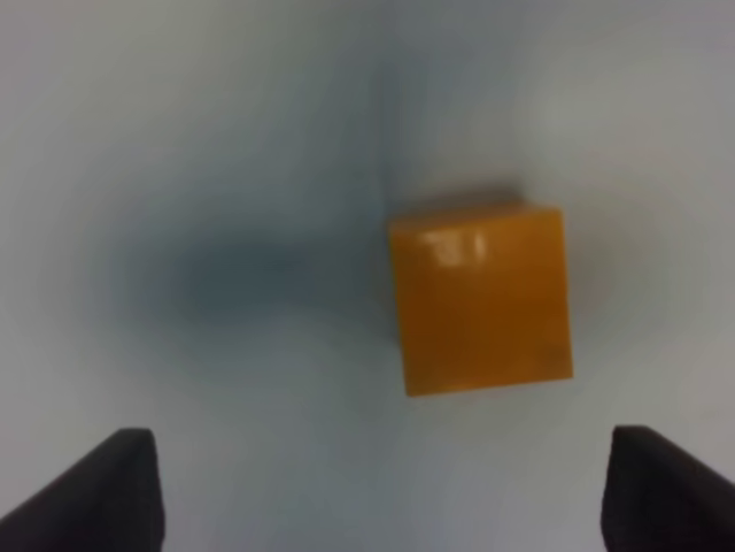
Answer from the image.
How far ahead of your fingertips is the orange block at (480, 273), counting only the way the gripper faces? (in cm) Number only.
4.9

Where do I need to move, side to side and up and down, to be pointing at the orange block at (480, 273)? (in cm)
right 2.2; up 1.4

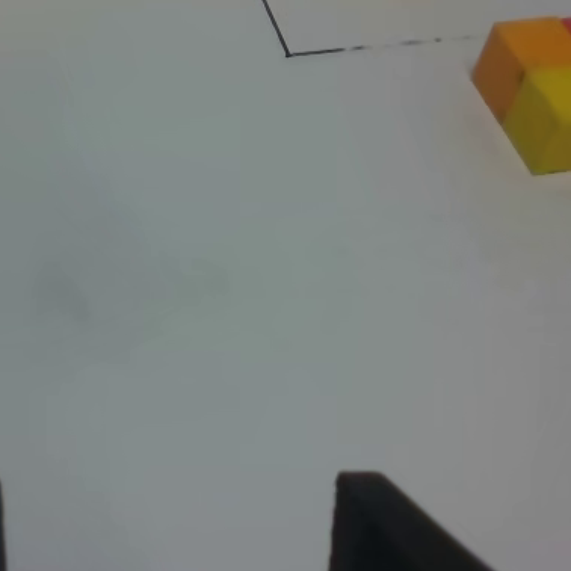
How far ahead of your fingertips is the yellow block at (564, 123), counting only the way the gripper faces? (in cm) Number only.
36.2

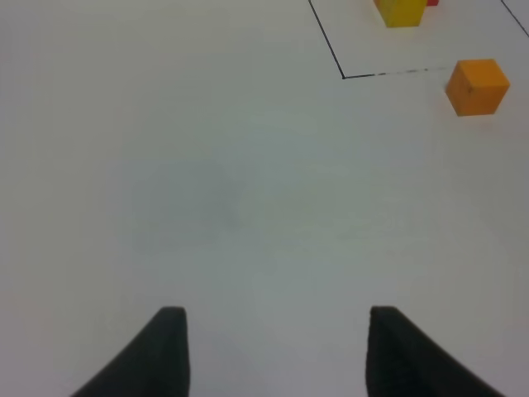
How far ahead of your fingertips is the orange block at (478, 86), counting only the way the gripper faces? (in cm) Number only.
39.5

